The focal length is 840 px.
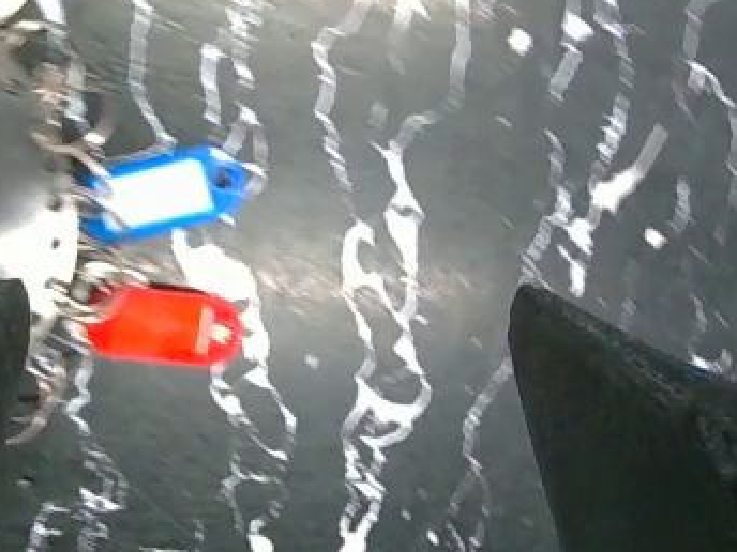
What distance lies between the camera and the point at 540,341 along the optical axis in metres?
0.139

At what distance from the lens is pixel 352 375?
283 millimetres

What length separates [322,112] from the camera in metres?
0.254

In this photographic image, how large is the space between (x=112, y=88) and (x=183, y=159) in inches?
1.12

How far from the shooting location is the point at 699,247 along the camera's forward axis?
0.319m

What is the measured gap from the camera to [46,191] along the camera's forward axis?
0.738 ft

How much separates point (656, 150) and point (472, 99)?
2.93 inches

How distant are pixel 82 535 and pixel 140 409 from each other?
0.046 metres

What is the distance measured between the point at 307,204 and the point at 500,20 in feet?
0.279

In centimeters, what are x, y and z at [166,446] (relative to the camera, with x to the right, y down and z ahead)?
(-6.4, 5.4, 26.6)

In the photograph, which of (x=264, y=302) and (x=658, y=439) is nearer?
(x=658, y=439)

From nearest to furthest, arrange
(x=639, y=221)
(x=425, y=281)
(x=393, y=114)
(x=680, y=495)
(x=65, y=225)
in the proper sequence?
1. (x=680, y=495)
2. (x=65, y=225)
3. (x=393, y=114)
4. (x=425, y=281)
5. (x=639, y=221)

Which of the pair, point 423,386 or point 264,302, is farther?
point 423,386

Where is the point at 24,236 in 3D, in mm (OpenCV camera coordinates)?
(-95, -11, 225)

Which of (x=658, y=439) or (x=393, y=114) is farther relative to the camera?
(x=393, y=114)

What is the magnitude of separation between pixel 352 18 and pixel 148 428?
142mm

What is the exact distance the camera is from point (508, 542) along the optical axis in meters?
0.326

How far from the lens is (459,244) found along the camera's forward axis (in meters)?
0.284

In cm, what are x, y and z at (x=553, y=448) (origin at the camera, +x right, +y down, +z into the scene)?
(2.8, 2.6, 13.3)

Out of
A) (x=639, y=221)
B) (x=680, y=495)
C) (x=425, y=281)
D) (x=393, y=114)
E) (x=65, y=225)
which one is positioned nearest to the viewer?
(x=680, y=495)

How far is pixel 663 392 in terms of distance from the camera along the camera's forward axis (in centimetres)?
10.0

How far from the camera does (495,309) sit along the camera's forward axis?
0.296 m

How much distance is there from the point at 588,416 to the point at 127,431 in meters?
0.178
